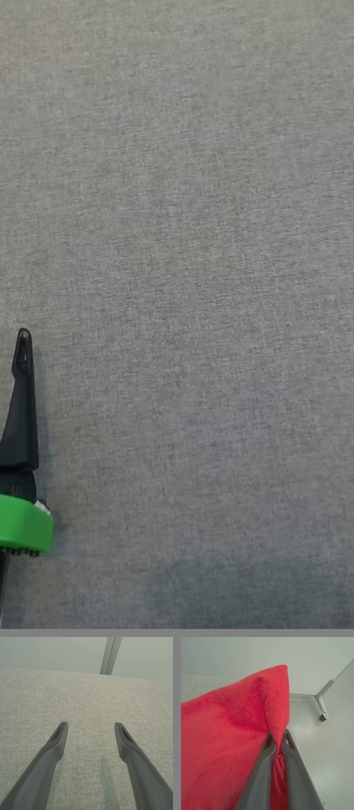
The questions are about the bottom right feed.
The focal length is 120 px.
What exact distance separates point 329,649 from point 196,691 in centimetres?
67.3

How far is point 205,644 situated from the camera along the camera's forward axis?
1.487 feet

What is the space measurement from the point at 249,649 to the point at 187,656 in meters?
0.252

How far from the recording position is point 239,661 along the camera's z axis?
54.8cm

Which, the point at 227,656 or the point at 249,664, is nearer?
the point at 227,656

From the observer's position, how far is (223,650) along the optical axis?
49.1 centimetres

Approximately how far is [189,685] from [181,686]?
0.048 feet

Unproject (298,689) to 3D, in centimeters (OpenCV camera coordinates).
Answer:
(22.5, -24.5, 83.3)

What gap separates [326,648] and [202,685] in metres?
0.632

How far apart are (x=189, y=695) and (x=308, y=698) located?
0.871m

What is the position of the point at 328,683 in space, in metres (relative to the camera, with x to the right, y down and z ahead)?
(0.445, -0.293, 0.826)

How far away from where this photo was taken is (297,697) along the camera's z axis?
899mm

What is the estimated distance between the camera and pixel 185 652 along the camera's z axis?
45.8cm

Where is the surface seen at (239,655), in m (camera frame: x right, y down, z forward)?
(-0.122, -0.301, 0.522)

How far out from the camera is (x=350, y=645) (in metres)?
0.591

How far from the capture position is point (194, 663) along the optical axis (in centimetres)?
50.7

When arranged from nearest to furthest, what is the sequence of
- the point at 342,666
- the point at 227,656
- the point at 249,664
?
1. the point at 227,656
2. the point at 249,664
3. the point at 342,666

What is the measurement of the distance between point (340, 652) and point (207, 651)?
67.2 centimetres

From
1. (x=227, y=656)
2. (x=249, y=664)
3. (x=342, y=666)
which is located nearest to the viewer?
(x=227, y=656)

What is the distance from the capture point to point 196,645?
1.465 feet

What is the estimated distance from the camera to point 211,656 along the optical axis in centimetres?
49.7

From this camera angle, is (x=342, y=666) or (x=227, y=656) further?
(x=342, y=666)
